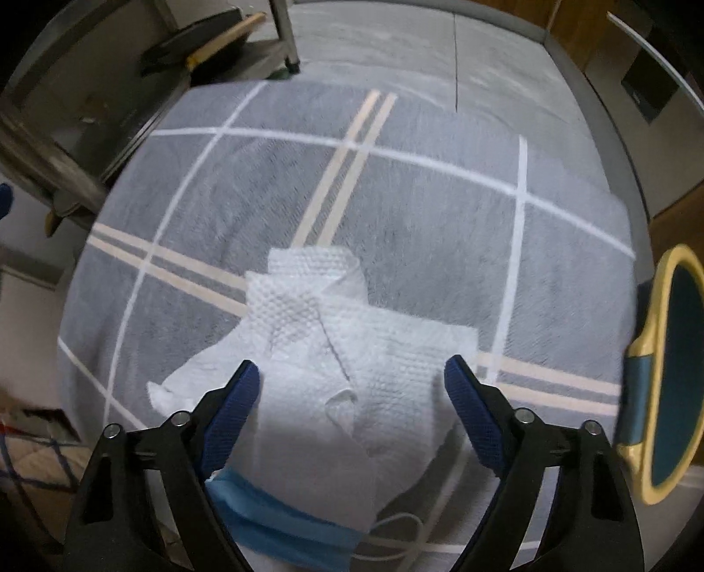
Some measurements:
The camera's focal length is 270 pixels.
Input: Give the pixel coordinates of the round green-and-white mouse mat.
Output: I don't see the round green-and-white mouse mat anywhere in the frame.
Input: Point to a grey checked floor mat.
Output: (418, 211)
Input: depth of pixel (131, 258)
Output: 6.4 inches
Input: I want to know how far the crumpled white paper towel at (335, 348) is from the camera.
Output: 5.5 inches
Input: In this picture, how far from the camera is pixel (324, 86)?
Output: 7.5 inches
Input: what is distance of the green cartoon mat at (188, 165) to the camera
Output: I don't see any green cartoon mat in this image.
